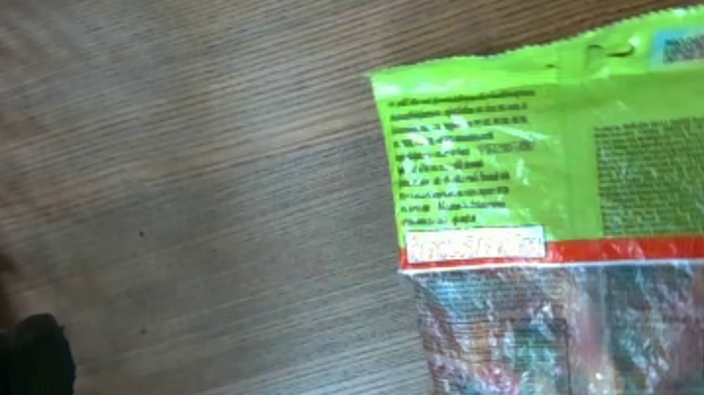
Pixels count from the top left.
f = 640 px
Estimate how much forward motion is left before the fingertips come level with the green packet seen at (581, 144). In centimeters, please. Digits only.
12.3
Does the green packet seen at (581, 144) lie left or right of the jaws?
right
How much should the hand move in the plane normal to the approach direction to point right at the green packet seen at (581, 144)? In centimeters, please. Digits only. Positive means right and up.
(6.5, -3.0)
